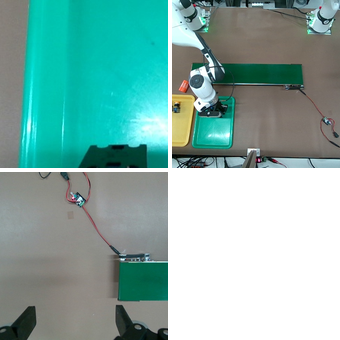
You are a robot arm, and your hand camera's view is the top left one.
the spot at 6,109 z distance from camera: 24.1 cm.
est. distance the spot at 95,135 to the spot at 111,95: 3.1 cm.
camera depth of the spot at 95,135: 21.4 cm.
